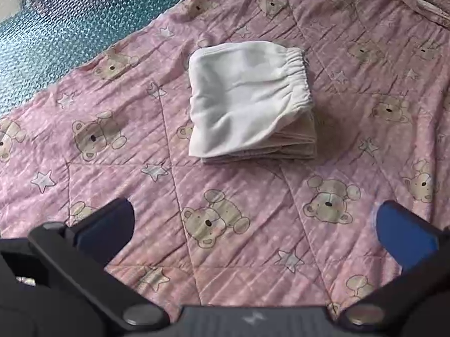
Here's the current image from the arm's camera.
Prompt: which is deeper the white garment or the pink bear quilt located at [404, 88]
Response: Looks like the pink bear quilt.

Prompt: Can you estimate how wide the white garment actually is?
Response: Maybe 0.128m.

